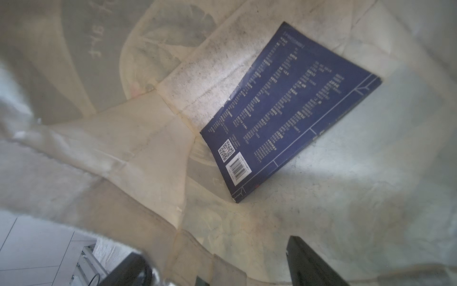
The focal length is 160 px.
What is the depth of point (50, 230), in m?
0.444
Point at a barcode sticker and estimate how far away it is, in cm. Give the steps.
Position in the image: (239, 169)
Edges: (231, 159), (243, 178)
Span in pixels = sqrt((243 - 231)^2 + (178 - 159)^2) = 22 px
Actual span ≈ 2.7 cm
Depth = focal length * actual span / span in pixels = 160 * 2.7 / 22 = 19.6 cm
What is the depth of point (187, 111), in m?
0.234
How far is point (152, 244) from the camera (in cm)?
8.9
